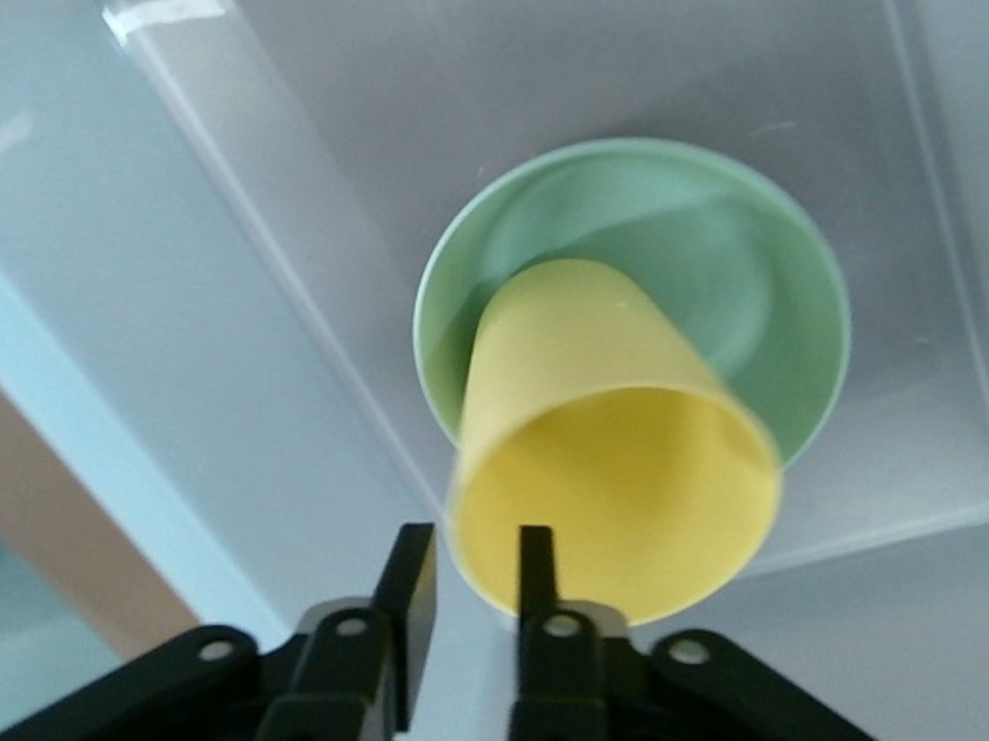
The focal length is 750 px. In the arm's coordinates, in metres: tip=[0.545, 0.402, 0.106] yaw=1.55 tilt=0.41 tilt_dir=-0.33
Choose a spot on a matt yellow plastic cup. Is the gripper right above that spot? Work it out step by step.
Matt yellow plastic cup: pixel (565, 433)
Spot straight below the gripper: (487, 511)
Error right in the image: about 0.014 m
Error up in the image: about -0.026 m (measured parallel to the ground, though from here the point appears above the landing spot)
Image right, in the arm's axes = (cos(yaw), sin(yaw)) = (cos(1.55), sin(1.55)) = (0.021, 1.000)
Image up, in the arm's axes = (-sin(yaw), cos(yaw)) = (-1.000, 0.021)
Move = error right * image right + error up * image up = 0.014 * (0.021, 1.000) + (-0.026) * (-1.000, 0.021) = (0.026, 0.013) m
Goal = tip + move = (0.545, 0.402) + (0.026, 0.013) = (0.571, 0.415) m
Length of the move = sqrt(0.026^2 + 0.013^2) = 0.029 m
Lined up (within 0.02 m)? 0.029 >= 0.02, so no
